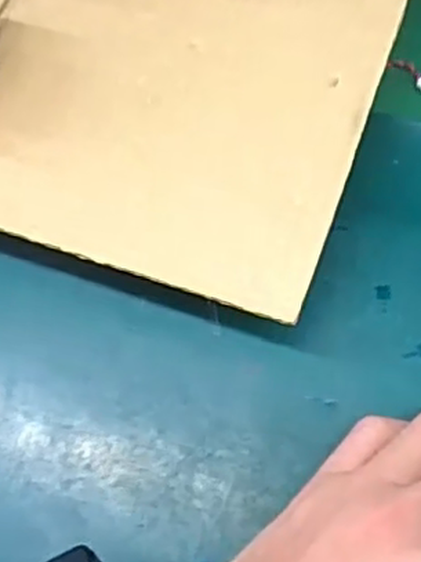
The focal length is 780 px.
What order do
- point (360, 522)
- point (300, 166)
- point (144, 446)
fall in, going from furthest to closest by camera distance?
point (144, 446)
point (300, 166)
point (360, 522)

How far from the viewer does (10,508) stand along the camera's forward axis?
302mm

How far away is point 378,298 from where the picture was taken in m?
0.31

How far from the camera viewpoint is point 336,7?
0.30 meters

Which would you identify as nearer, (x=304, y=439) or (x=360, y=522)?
(x=360, y=522)

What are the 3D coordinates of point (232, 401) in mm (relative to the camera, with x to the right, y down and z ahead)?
(9, 47, 306)

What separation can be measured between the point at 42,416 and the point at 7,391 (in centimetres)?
1.7

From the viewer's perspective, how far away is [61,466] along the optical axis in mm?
304

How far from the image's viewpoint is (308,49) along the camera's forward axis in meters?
0.29

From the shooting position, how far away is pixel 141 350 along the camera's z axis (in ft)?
1.03

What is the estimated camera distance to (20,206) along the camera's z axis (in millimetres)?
276

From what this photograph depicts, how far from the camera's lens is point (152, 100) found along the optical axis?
0.939 ft

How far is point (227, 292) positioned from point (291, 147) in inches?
2.28

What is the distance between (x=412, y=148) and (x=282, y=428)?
0.422 ft

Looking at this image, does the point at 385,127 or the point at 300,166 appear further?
the point at 385,127

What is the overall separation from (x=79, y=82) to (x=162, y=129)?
0.123 feet

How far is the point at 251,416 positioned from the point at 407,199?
10.9 cm

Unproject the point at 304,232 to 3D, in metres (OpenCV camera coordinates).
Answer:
(0.032, -0.016, 0.263)

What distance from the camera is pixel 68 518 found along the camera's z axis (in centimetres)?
29.8

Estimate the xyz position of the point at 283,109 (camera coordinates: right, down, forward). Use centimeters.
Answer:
(2.7, -6.1, 28.3)

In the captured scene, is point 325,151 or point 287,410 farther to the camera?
point 287,410

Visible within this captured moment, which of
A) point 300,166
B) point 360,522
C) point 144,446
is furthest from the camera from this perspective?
point 144,446

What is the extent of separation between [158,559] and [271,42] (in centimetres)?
19.7
